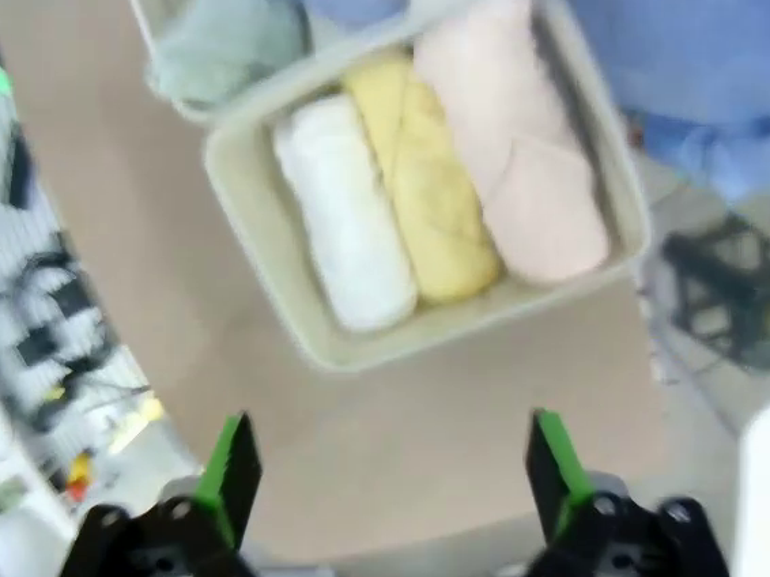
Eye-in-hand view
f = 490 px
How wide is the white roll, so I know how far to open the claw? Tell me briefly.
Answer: That'd be about 7.3 centimeters.
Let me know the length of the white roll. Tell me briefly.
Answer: Probably 20.2 centimeters.
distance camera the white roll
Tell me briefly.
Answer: Looks like 41.1 centimeters.
